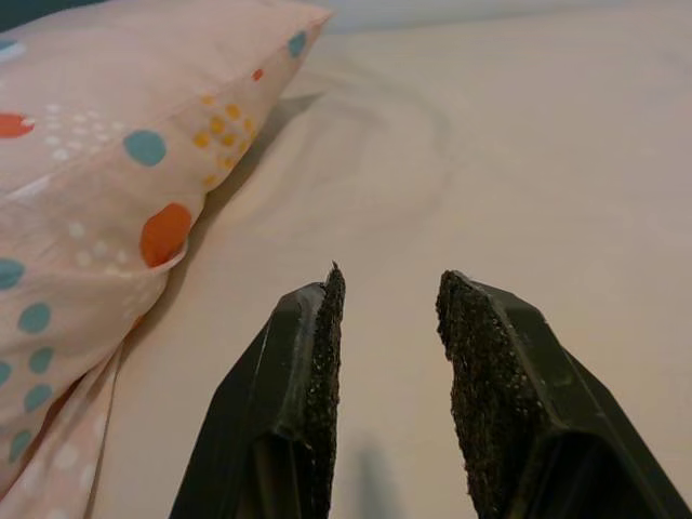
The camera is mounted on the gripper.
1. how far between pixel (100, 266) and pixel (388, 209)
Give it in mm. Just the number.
221
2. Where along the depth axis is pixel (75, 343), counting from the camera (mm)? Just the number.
226
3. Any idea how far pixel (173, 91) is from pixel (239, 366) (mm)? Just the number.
314
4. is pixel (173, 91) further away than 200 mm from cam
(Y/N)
Y
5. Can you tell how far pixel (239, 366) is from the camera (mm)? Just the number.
71
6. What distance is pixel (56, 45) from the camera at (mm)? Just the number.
315
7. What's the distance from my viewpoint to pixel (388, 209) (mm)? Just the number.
372
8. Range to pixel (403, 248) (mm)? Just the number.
330
